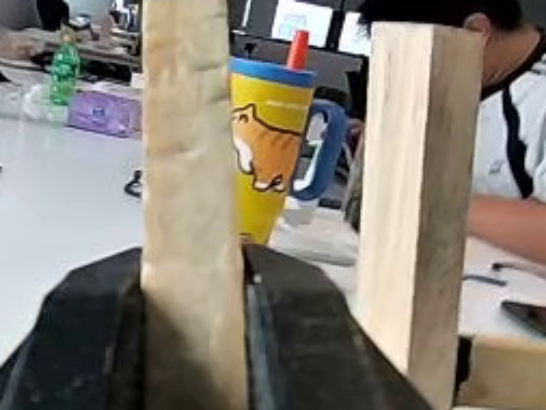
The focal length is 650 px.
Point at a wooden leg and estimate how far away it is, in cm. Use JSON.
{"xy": [426, 67], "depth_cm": 18.3}
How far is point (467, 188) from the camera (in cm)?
19.2
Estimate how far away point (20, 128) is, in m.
1.192
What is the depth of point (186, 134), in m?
0.078
